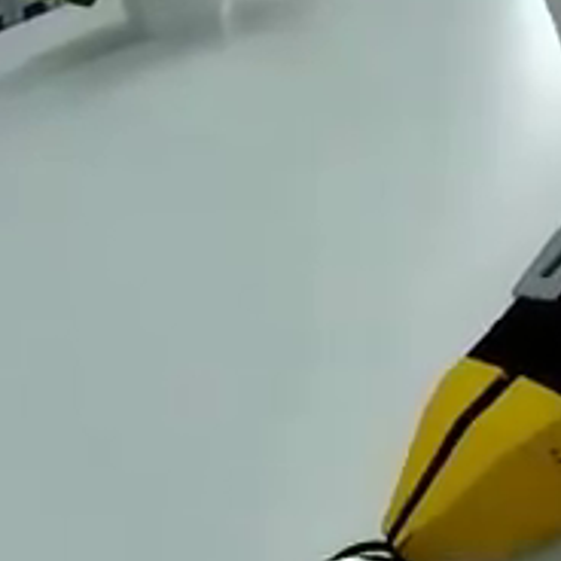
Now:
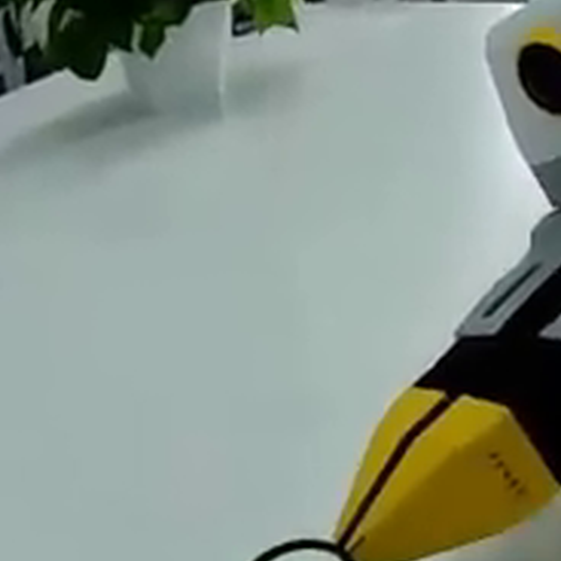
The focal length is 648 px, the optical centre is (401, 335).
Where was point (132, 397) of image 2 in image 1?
[110, 329]
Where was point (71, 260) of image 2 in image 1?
[54, 184]
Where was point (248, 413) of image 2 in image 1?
[244, 344]
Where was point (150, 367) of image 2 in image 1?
[133, 294]
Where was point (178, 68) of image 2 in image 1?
out of view
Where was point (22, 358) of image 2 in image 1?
out of view
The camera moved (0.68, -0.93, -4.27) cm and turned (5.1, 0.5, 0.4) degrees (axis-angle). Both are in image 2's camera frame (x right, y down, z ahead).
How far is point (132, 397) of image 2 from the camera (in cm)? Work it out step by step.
Match in image 1: (110, 329)
Lens distortion: too large to triangulate
Depth ≈ 27.7 cm
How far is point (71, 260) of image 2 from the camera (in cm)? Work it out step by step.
Match in image 1: (54, 184)
Lens distortion: too large to triangulate
Depth ≈ 39.7 cm
